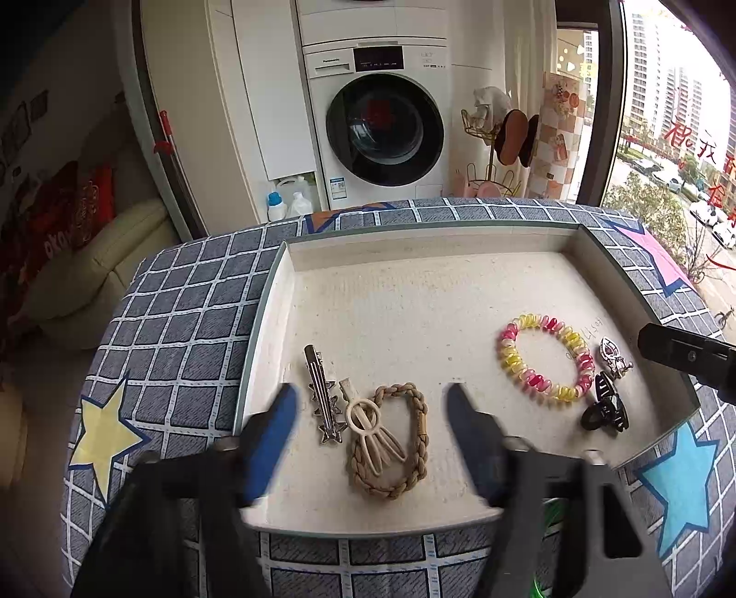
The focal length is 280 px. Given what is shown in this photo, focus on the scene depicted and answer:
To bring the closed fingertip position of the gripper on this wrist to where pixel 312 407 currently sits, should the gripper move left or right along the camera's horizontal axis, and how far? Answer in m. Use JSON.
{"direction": "left", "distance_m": 0.035}

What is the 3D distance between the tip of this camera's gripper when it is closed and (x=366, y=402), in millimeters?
22

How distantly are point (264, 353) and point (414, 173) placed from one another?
1068 mm

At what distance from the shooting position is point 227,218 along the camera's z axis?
3.041ft

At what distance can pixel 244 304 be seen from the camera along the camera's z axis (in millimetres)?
231

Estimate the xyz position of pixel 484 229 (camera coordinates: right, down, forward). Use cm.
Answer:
(9.9, -7.4, 22.6)

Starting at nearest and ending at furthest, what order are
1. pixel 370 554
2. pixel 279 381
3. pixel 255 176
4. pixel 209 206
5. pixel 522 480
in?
pixel 522 480 → pixel 370 554 → pixel 279 381 → pixel 209 206 → pixel 255 176

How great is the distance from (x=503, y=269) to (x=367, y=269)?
118 millimetres

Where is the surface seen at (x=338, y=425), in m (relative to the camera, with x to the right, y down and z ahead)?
(-0.018, 0.061, 0.147)

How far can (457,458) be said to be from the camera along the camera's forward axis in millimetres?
131

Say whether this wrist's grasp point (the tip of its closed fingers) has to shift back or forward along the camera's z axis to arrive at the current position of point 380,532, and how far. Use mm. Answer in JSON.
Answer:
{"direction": "back", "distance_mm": 44}

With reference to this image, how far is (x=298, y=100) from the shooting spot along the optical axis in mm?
911

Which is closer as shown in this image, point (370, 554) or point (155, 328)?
point (370, 554)

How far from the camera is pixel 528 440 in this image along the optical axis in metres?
0.13

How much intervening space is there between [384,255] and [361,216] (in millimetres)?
86

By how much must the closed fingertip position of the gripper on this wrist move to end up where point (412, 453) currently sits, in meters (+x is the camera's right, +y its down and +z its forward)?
(0.022, 0.038, 0.004)

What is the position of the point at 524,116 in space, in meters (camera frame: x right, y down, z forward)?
(0.567, -0.732, 0.746)

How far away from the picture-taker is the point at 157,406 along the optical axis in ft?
0.54

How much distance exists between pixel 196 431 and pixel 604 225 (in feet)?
1.63

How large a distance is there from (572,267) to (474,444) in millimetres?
233

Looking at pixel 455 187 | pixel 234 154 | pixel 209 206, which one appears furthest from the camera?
pixel 455 187

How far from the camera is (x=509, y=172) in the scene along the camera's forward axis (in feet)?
3.56

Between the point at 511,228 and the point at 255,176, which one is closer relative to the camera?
the point at 511,228

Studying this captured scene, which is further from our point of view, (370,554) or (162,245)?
(162,245)

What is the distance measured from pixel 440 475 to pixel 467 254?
0.606 feet

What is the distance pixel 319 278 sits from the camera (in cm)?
23.6

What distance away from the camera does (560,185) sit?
75.7 cm
